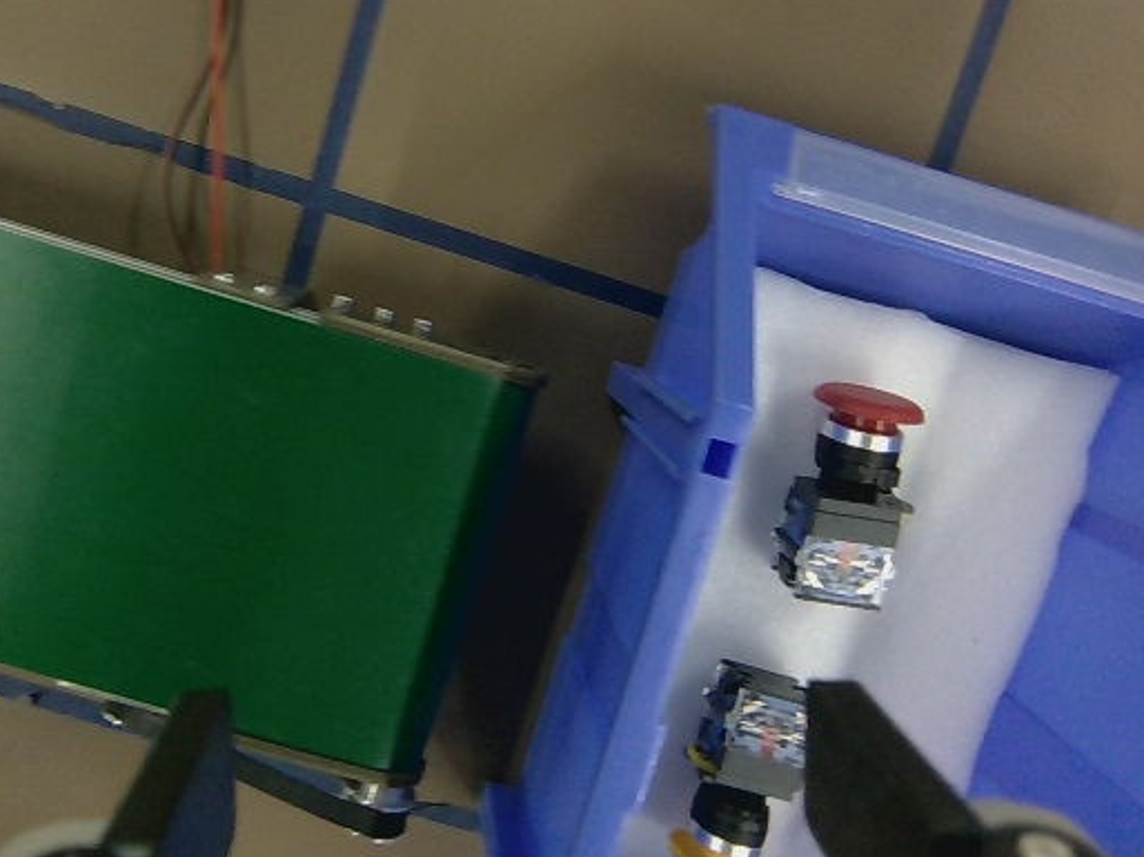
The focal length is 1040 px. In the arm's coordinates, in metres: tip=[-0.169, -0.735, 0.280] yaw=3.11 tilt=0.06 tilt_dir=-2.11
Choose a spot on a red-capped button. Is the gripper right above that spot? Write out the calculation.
Red-capped button: pixel (855, 488)
Where the gripper would land: (457, 474)
Error right in the picture ≈ 0.146 m
Error up in the picture ≈ -0.012 m
Picture right, in the arm's axes = (cos(yaw), sin(yaw)) = (cos(3.11), sin(3.11)) = (-1.000, 0.032)
Picture up, in the arm's axes = (-sin(yaw), cos(yaw)) = (-0.032, -1.000)
Move = error right × picture right + error up × picture up = 0.146 × (-1.000, 0.032) + (-0.012) × (-0.032, -1.000) = (-0.146, 0.017) m
New position = tip + move = (-0.169, -0.735) + (-0.146, 0.017) = (-0.315, -0.718) m
Length of the move = √((-0.146)² + 0.017²) = 0.147 m
Lined up (within 0.02 m)? 0.147 ≥ 0.02, so no
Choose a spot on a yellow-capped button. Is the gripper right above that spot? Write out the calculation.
Yellow-capped button: pixel (742, 762)
Where the gripper would land: (457, 474)
Error right in the picture ≈ 0.106 m
Error up in the picture ≈ -0.116 m
Picture right, in the arm's axes = (cos(yaw), sin(yaw)) = (cos(3.11), sin(3.11)) = (-1.000, 0.032)
Picture up, in the arm's axes = (-sin(yaw), cos(yaw)) = (-0.032, -1.000)
Move = error right × picture right + error up × picture up = 0.106 × (-1.000, 0.032) + (-0.116) × (-0.032, -1.000) = (-0.102, 0.119) m
New position = tip + move = (-0.169, -0.735) + (-0.102, 0.119) = (-0.271, -0.616) m
Length of the move = √((-0.102)² + 0.119²) = 0.157 m
Lined up (within 0.02 m)? 0.157 ≥ 0.02, so no
